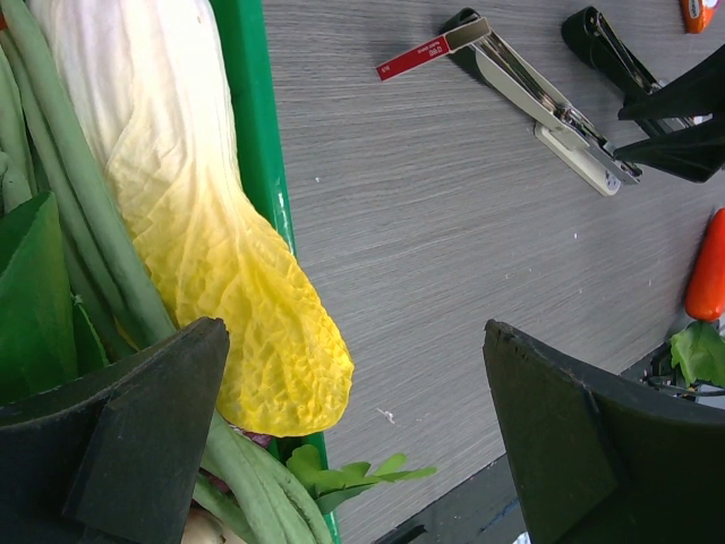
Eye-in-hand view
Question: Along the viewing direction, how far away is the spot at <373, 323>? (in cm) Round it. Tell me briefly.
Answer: It's roughly 33 cm from the lens.

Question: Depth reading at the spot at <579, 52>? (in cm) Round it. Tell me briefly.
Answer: About 43 cm.

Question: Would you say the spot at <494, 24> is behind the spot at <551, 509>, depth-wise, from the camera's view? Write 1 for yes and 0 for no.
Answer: 1

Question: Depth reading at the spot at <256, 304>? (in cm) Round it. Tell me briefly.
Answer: It's about 17 cm away.

